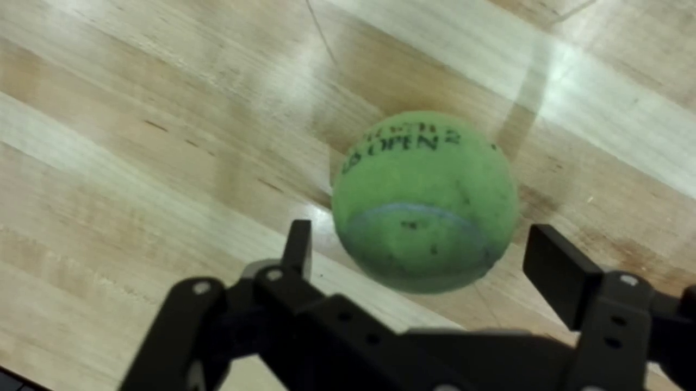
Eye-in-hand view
The green tennis ball at (424, 201) has a depth from the camera of 11.6 cm.
The wooden tabletop at (136, 216) is at a depth of 21.5 cm.
When the surface at (490, 372) and the surface at (190, 194) are compared by camera distance, the farther is the surface at (190, 194).
Of the surface at (406, 298) and the surface at (416, 145), the one in front from the camera's view is the surface at (416, 145).
